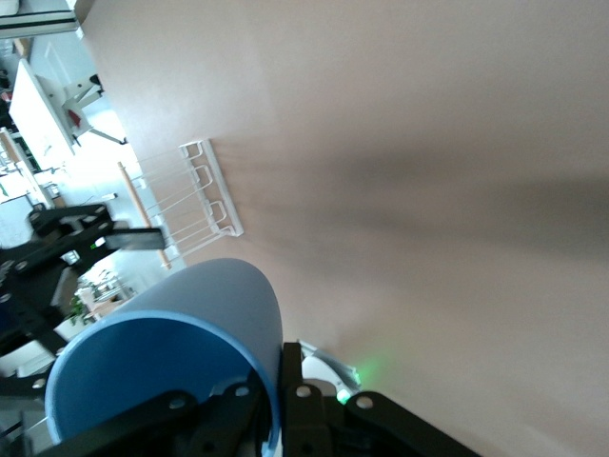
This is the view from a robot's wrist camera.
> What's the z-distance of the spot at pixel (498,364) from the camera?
48.5 cm.
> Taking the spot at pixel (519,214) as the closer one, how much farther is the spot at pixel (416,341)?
20.8 cm.
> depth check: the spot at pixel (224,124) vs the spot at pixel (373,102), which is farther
The spot at pixel (224,124).
